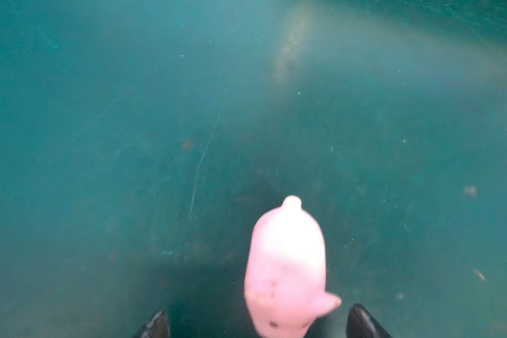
Query: How close are the fingertips to the pink pig located at (287, 297), distance-wise in millimetres? No need to be exact.
Result: 19 mm.
